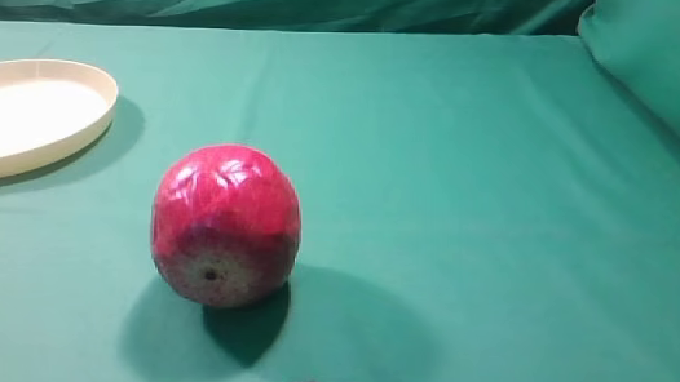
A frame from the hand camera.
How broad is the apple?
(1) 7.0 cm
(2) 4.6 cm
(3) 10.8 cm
(1)
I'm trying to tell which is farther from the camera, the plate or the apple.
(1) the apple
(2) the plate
(2)
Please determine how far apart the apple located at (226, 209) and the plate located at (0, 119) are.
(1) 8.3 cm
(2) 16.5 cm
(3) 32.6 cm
(3)
